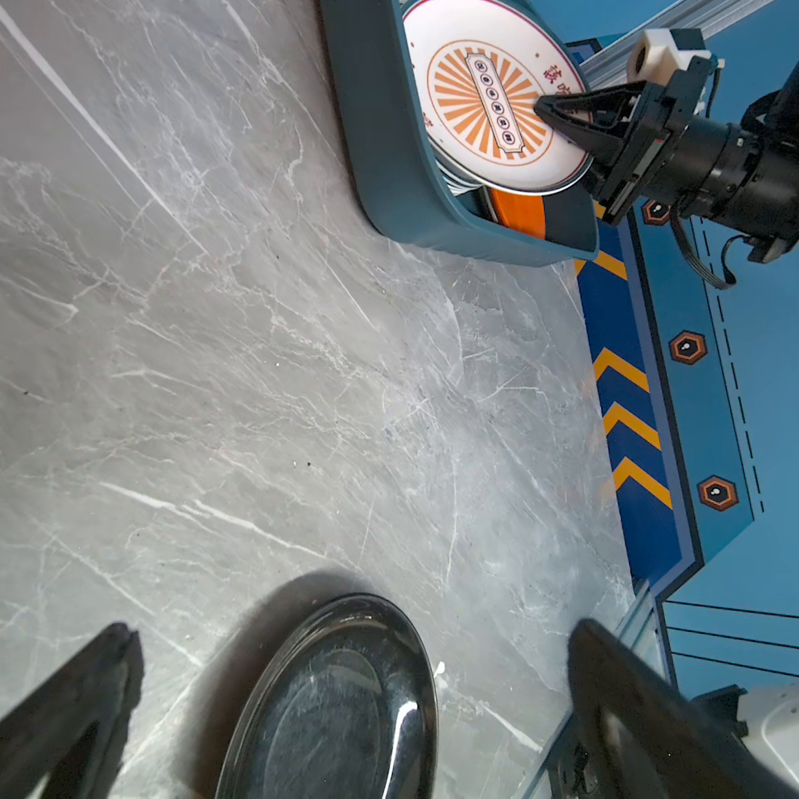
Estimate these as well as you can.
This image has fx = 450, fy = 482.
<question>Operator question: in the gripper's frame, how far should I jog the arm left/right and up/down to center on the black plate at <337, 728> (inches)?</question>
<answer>Aligning the claw with the black plate at <337, 728> in the tool frame takes 0.3 inches to the left and 6.7 inches down.</answer>
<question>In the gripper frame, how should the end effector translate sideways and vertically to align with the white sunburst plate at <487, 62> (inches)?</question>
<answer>Move the gripper 4.5 inches to the right and 5.8 inches up.</answer>
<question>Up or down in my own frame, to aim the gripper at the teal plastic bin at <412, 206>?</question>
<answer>For pointing at the teal plastic bin at <412, 206>, the required vertical shift in the gripper frame is up.</answer>
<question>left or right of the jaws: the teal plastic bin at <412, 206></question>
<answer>That's right.</answer>
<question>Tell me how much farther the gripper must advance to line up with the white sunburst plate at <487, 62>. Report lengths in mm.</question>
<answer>I'd say 370 millimeters.</answer>
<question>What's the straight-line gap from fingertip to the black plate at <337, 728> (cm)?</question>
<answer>Distance is 18.7 centimeters.</answer>
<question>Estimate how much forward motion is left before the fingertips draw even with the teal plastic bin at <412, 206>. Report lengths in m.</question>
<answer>Still 0.243 meters.</answer>
